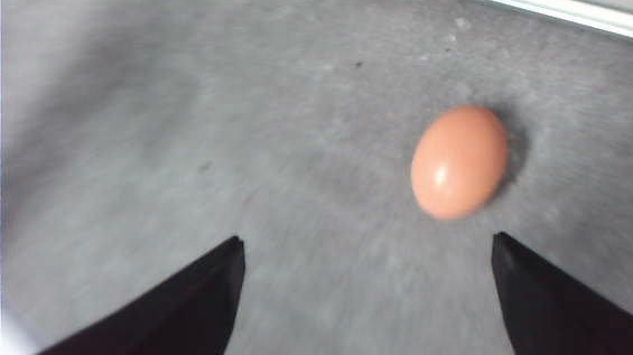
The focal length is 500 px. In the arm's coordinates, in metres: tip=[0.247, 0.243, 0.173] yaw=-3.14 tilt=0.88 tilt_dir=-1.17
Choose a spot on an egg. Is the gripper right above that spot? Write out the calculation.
Egg: at (458, 160)
Going straight down, the gripper lands at: (492, 303)
Error right in the image ≈ -0.003 m
Error up in the image ≈ 0.061 m
Image right, in the arm's axes = (cos(yaw), sin(yaw)) = (cos(-3.14), sin(-3.14)) = (-1.000, -0.002)
Image up, in the arm's axes = (-sin(yaw), cos(yaw)) = (0.002, -1.000)
Move = error right × image right + error up × image up = -0.003 × (-1.000, -0.002) + 0.061 × (0.002, -1.000) = (0.003, -0.061) m
Target = tip + move = (0.247, 0.243) + (0.003, -0.061) = (0.250, 0.182) m
Distance to move = √(0.003² + (-0.061)²) = 0.061 m
Lined up (within 0.02 m)? 0.061 ≥ 0.02, so no
